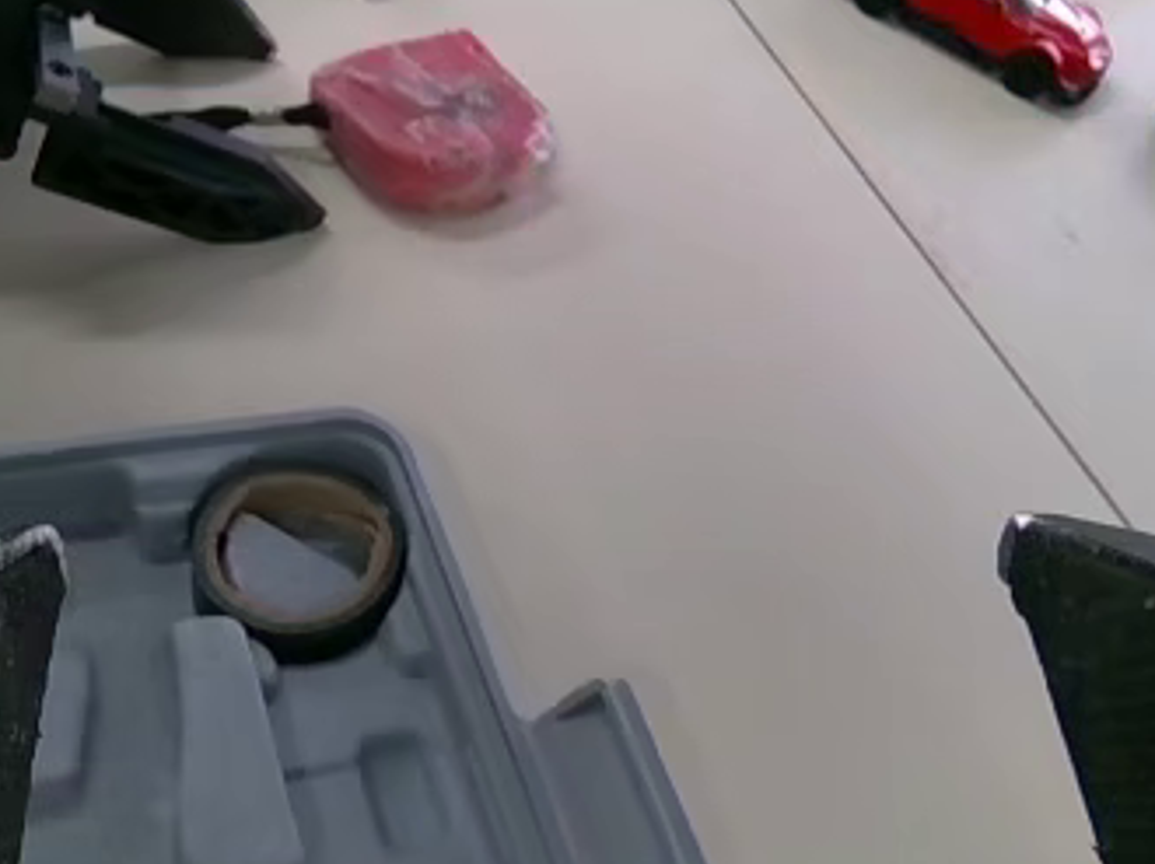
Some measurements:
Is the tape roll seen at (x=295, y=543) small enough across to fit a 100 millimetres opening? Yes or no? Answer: Yes
